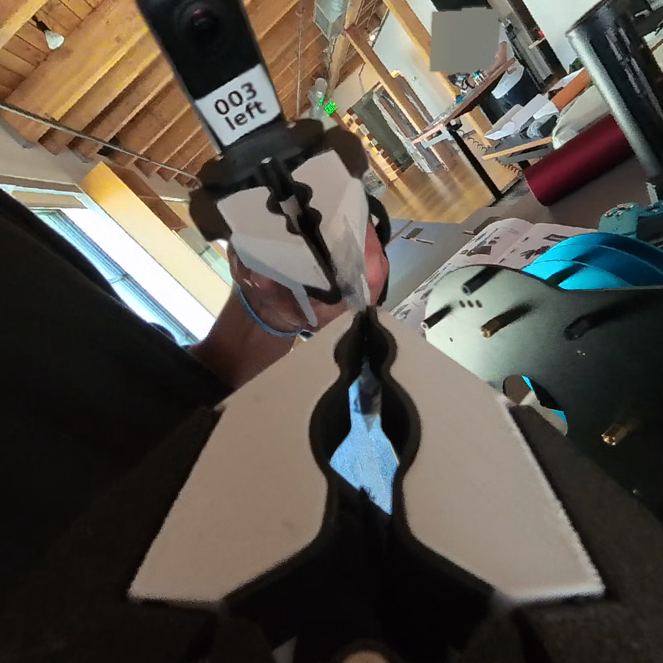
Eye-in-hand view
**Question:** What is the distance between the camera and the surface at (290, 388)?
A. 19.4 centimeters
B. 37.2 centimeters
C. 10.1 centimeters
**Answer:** C

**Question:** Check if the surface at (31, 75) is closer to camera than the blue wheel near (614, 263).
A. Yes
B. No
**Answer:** B

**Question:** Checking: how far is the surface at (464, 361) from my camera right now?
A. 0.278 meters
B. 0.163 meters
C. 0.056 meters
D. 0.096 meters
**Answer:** A

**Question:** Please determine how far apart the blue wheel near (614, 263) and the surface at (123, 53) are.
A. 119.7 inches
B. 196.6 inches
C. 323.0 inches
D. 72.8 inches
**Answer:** B

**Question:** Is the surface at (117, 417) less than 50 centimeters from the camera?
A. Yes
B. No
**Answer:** A

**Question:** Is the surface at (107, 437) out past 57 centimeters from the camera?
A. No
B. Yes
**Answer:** A

